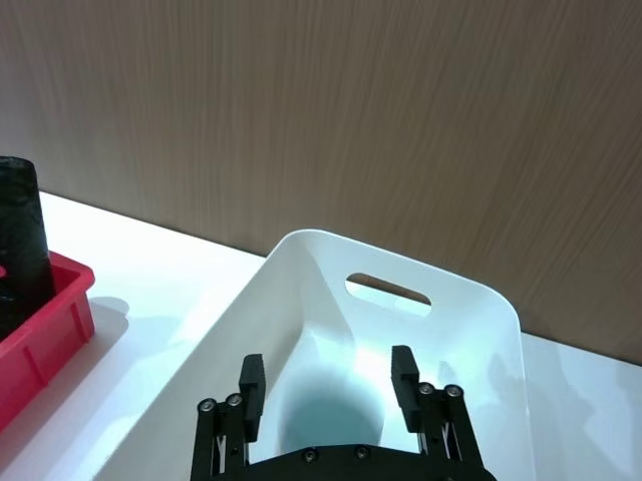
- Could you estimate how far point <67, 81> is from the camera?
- It's 0.425 meters away.
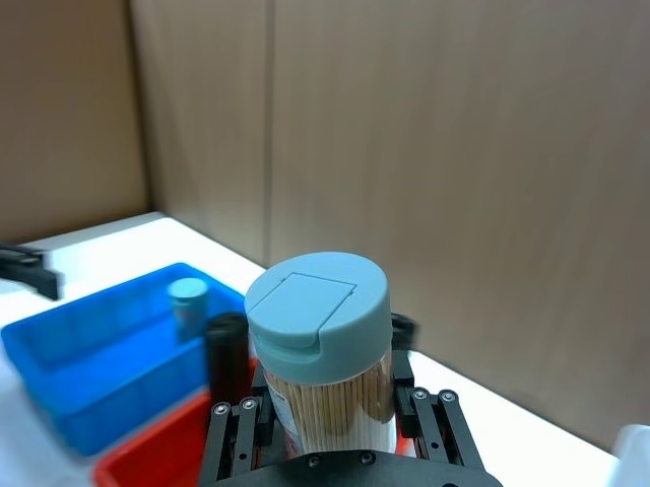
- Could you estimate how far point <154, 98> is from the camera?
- It's 0.812 meters away.
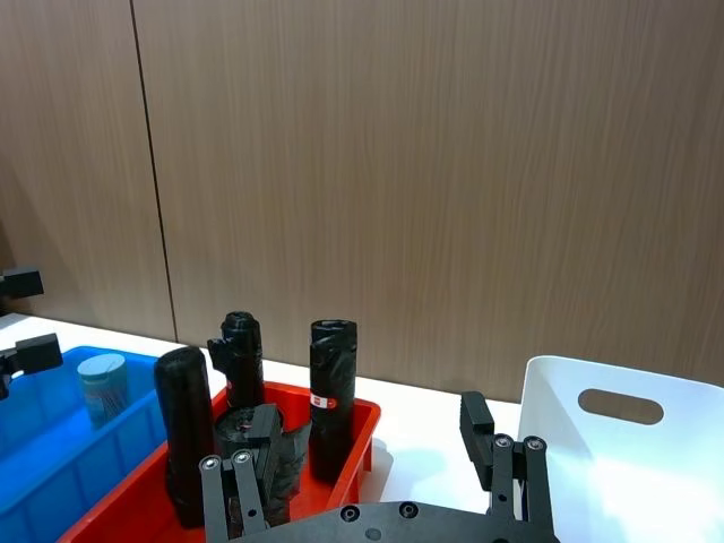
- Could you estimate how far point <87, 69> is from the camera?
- It's 0.642 meters away.
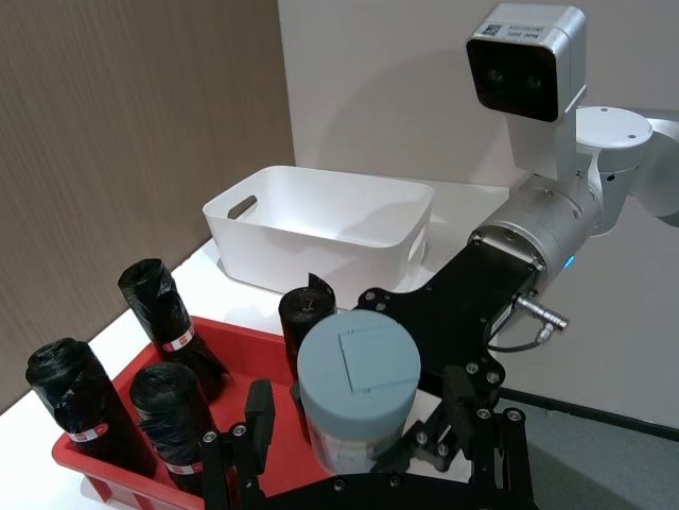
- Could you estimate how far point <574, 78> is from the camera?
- It's 0.180 meters away.
